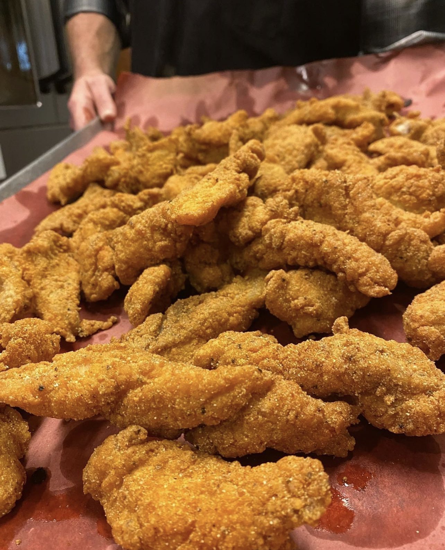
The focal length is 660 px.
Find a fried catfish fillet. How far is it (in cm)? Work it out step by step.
Pixel: (280, 424)
Edge pixels: (185, 434), (356, 416)
Size in pixels = √((356 − 185)² + (434 − 416)²) = 172 px
True size ≈ 8.5 cm
Depth = focal length × true size ÷ size in pixels = 660 × 8.5 ÷ 172 = 32.6 cm
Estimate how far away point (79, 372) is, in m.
0.328
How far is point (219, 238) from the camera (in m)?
0.394
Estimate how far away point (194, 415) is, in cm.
32.3
